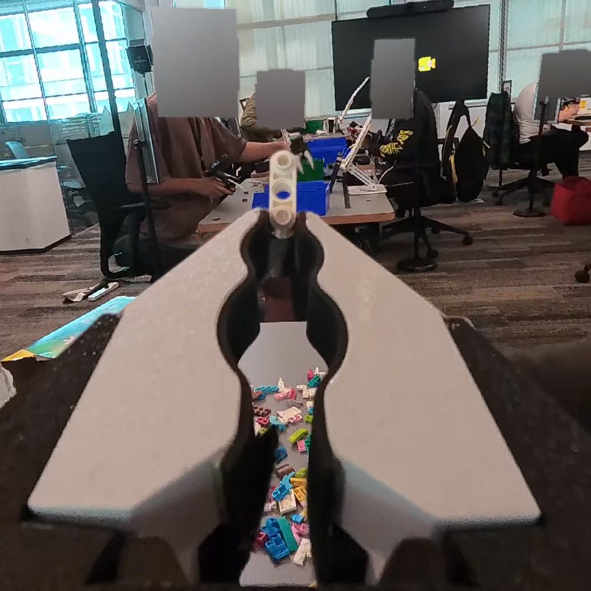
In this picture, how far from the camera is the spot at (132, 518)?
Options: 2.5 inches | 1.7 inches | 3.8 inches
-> 2.5 inches
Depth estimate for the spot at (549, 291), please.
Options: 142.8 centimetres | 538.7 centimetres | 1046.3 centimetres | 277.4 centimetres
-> 277.4 centimetres
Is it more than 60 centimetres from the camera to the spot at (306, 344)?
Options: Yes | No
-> Yes
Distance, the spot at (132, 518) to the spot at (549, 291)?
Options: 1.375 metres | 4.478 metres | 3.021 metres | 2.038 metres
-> 3.021 metres
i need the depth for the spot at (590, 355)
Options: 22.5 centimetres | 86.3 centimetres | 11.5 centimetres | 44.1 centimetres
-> 44.1 centimetres
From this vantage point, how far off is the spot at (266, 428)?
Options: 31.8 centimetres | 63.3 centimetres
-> 63.3 centimetres
